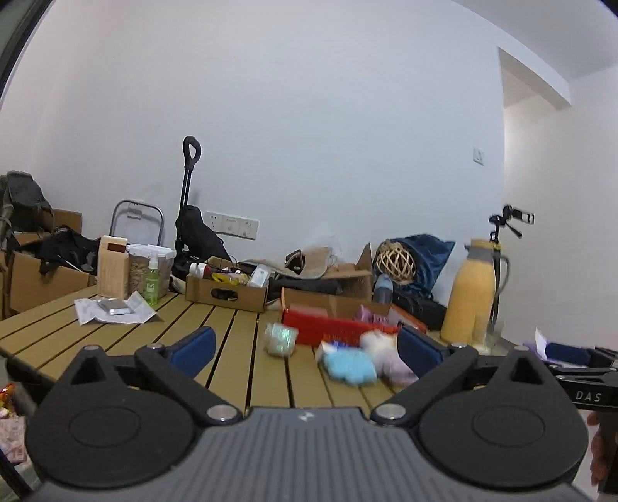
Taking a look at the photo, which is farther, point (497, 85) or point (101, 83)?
point (497, 85)

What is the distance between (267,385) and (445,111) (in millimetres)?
1666

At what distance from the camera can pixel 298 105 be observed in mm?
1284

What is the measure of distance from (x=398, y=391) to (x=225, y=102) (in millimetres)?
1393

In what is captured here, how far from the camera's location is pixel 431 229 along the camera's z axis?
1.425m

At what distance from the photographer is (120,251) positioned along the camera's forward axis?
568 mm

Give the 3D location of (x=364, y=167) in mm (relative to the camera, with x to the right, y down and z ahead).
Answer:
(275, -446, 1353)

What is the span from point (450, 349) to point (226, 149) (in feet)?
4.479

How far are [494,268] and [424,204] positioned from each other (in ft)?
2.508

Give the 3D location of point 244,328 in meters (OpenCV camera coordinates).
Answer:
(-0.140, 0.157, 0.615)

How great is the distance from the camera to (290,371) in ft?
1.483

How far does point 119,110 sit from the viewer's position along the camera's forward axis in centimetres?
114.9

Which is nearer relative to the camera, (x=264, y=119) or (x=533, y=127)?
(x=264, y=119)

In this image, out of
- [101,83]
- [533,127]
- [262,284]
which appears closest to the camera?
[262,284]

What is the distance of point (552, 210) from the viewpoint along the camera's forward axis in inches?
70.25

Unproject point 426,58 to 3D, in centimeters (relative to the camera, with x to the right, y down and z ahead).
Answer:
(71.7, -120.4, 133.2)

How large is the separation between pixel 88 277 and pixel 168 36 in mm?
1401

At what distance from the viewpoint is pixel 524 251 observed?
6.805 feet

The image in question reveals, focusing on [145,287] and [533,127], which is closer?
[145,287]

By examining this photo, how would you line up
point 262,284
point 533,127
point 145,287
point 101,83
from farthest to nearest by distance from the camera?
point 533,127, point 101,83, point 262,284, point 145,287

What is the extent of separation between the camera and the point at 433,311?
3.421 feet

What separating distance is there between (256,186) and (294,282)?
62.3cm

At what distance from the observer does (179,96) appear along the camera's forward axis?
3.930 ft
